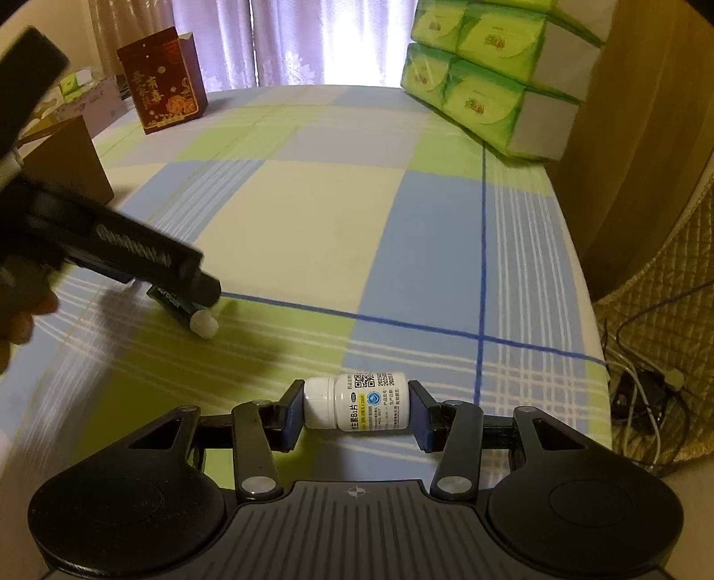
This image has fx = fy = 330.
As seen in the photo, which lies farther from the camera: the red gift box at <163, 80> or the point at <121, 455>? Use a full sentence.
Comparing the point at <121, 455> and the red gift box at <163, 80>, the more distant object is the red gift box at <163, 80>.

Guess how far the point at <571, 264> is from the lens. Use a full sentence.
The point at <571, 264> appears at a camera distance of 20.8 cm.

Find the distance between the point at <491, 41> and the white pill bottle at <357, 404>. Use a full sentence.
The estimated distance from the white pill bottle at <357, 404> to the point at <491, 41> is 35.4 cm.

